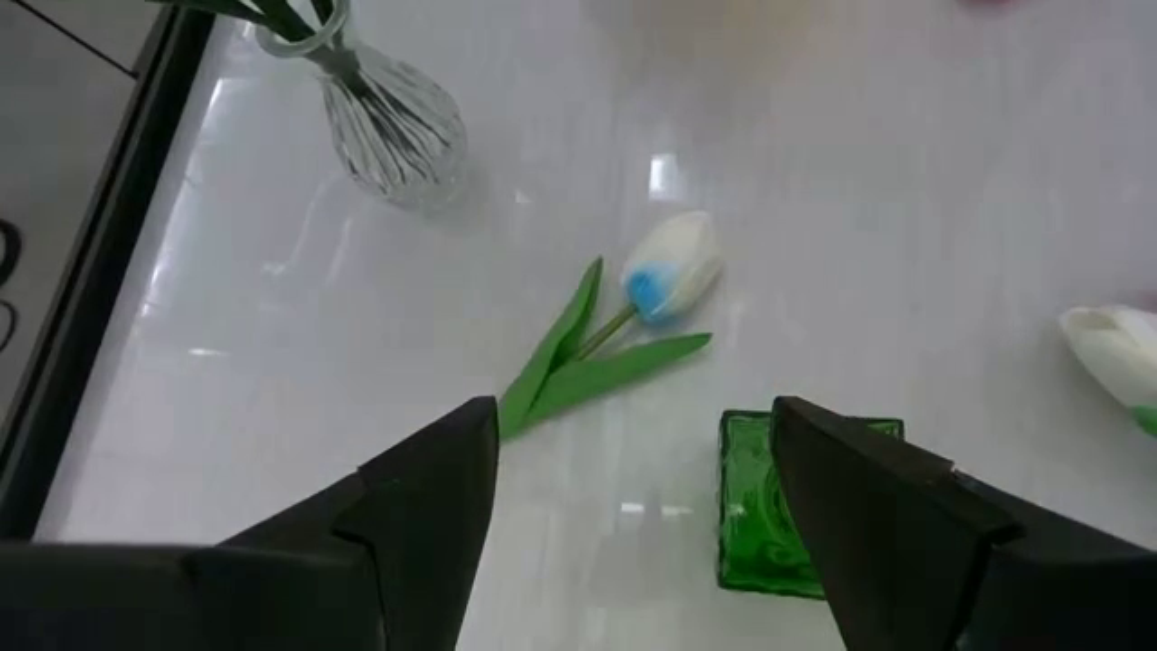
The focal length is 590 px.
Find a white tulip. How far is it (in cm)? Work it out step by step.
Pixel: (673, 268)
Opposite edges: (635, 304), (711, 229)
Size in the image = sqrt((711 - 635)**2 + (304 - 229)**2) = 107 px
Physical size ~ 4.5 cm
Depth = focal length * physical size / size in the image = 590 * 4.5 / 107 = 24.8 cm
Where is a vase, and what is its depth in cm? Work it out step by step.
Pixel: (391, 111)
Opposite edges: (331, 129), (416, 70)
Size in the image = sqrt((416 - 331)**2 + (129 - 70)**2) = 103 px
Physical size ~ 4.5 cm
Depth = focal length * physical size / size in the image = 590 * 4.5 / 103 = 25.8 cm
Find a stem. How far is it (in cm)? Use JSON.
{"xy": [624, 315], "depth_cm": 25.5}
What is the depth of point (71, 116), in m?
1.774
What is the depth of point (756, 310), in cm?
25.6
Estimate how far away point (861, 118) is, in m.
0.273
